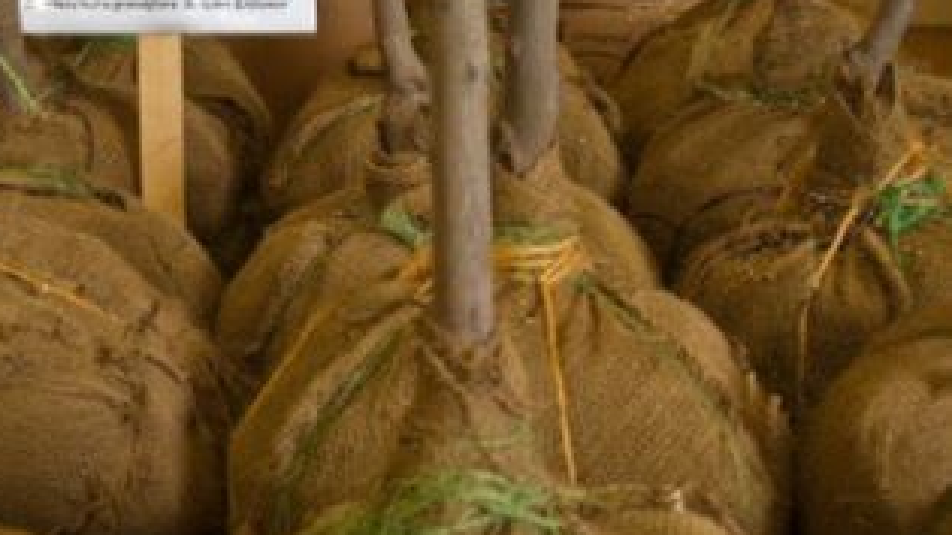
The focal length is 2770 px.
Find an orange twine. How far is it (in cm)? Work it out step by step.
Position in the image: (835, 246)
Edges: (796, 400), (914, 143)
Size in the image = √((914 − 796)² + (400 − 143)²) = 283 px
Physical size ≈ 23.2 cm
Depth = focal length × physical size / size in the image = 2770 × 23.2 / 283 = 227.1 cm
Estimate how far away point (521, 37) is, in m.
1.95
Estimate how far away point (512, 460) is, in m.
1.74
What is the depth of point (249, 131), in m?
2.91
